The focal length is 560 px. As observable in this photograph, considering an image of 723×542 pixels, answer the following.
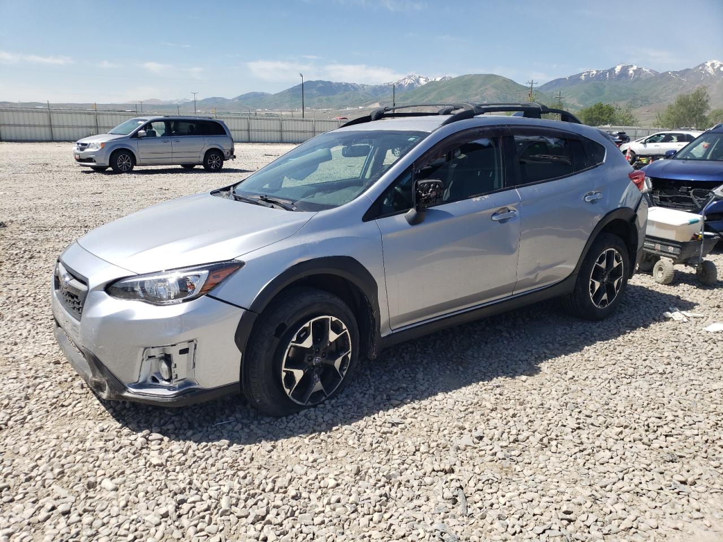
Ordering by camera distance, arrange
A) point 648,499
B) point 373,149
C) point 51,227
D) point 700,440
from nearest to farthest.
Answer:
point 648,499 → point 700,440 → point 373,149 → point 51,227

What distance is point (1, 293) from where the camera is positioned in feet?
18.9

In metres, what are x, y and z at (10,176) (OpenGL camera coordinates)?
(-9.86, 2.66, -15.84)

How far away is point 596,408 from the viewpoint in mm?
3742

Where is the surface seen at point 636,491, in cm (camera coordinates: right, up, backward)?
(142, -114, -292)

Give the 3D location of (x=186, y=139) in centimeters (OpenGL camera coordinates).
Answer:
(-583, 436, -1875)

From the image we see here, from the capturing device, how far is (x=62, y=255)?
3797mm

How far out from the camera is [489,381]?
4074 millimetres

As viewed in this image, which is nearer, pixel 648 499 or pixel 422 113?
pixel 648 499

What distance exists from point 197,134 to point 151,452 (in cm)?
1743

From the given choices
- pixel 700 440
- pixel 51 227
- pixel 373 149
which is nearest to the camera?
pixel 700 440

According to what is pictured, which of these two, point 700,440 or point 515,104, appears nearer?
point 700,440

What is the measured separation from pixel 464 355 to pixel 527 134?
187 centimetres

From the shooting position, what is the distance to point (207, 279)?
3.07 m

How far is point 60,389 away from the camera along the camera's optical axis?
3.79 meters

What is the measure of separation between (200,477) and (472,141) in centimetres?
295

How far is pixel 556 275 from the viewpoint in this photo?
474cm

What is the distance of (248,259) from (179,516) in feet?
4.40

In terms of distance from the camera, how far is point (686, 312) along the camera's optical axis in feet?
18.6

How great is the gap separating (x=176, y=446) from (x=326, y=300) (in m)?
1.18

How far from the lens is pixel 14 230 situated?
8758 mm

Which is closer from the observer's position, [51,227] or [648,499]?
[648,499]

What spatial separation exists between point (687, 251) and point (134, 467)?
604cm
